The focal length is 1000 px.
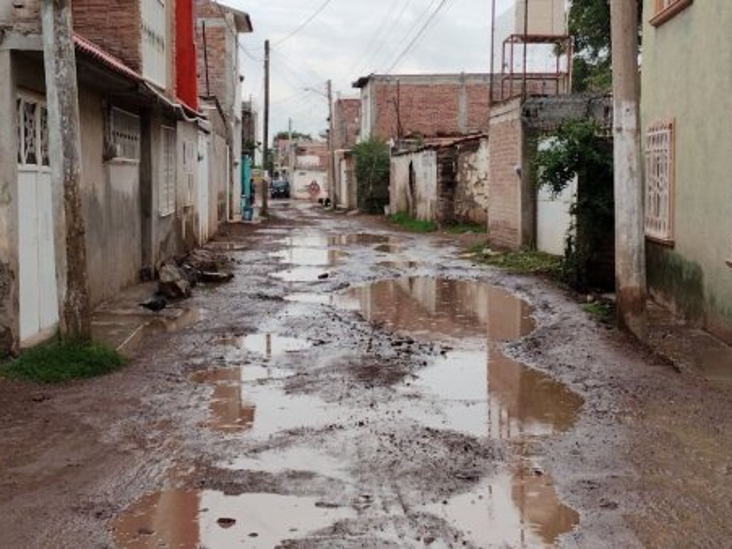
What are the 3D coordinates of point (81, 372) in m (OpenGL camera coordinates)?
(-2.39, -0.82, -8.44)

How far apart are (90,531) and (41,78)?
596cm

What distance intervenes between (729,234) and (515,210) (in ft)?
40.9

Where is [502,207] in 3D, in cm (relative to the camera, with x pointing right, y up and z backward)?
(326, 161, -2401)

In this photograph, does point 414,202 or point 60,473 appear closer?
point 60,473

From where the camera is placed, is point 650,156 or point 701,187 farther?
point 650,156

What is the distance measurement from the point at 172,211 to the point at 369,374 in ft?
34.1

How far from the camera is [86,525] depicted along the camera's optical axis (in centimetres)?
489

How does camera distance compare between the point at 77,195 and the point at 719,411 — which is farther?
the point at 77,195

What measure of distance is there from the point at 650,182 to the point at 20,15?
8.75m

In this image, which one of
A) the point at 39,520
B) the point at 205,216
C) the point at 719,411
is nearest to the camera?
the point at 39,520

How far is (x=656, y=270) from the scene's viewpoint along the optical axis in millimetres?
13381

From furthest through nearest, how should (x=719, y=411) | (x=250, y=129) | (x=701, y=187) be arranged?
(x=250, y=129), (x=701, y=187), (x=719, y=411)

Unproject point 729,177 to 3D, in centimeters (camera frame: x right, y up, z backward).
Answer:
(368, 98, -1017)

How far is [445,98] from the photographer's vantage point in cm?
5271

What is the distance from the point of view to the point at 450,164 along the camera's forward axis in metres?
32.4

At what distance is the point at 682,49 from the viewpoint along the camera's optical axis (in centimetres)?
1212

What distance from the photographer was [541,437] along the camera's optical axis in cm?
671

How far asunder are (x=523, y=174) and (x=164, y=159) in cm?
813

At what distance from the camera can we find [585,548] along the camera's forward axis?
4.63m

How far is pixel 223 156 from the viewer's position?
33.8 m

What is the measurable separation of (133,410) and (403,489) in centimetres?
275

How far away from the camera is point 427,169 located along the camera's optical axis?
1369 inches
